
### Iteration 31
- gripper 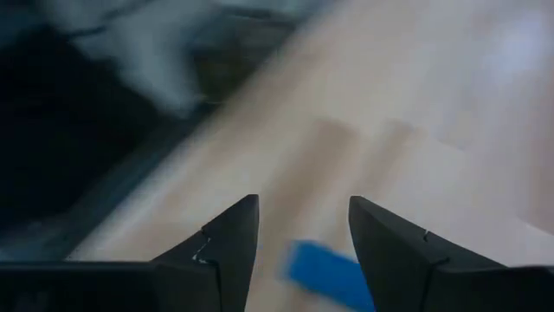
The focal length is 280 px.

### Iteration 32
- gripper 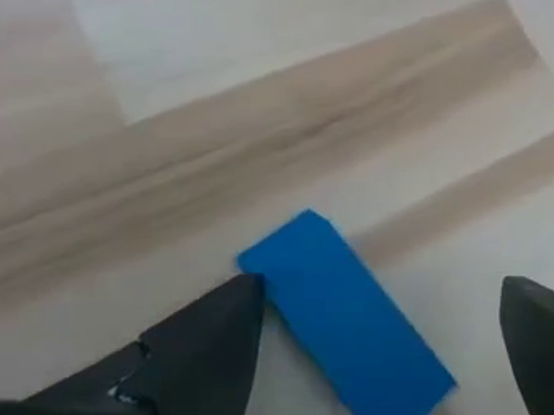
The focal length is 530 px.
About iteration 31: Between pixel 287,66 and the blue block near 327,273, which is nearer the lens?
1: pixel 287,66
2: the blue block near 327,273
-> 2: the blue block near 327,273
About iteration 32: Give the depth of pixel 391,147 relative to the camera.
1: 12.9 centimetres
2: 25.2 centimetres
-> 1: 12.9 centimetres
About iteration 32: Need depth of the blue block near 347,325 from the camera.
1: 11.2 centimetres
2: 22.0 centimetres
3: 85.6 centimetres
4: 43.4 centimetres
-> 1: 11.2 centimetres
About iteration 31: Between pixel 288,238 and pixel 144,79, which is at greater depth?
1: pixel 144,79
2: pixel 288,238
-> 1: pixel 144,79
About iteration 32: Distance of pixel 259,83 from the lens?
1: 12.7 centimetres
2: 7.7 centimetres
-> 1: 12.7 centimetres
